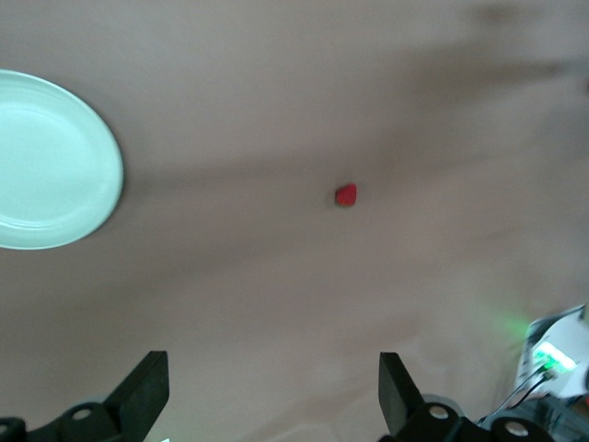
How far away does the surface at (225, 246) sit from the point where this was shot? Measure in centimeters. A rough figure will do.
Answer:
I'd estimate 53 cm.
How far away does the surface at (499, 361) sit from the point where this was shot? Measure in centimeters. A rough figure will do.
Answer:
I'd estimate 85 cm.
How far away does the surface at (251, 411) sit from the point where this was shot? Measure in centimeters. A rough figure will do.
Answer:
I'd estimate 65 cm.
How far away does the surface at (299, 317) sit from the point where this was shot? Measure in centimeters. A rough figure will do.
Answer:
I'd estimate 62 cm.
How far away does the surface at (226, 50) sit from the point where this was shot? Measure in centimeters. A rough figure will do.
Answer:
I'd estimate 45 cm.
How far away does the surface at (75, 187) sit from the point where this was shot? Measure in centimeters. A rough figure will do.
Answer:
I'd estimate 44 cm.
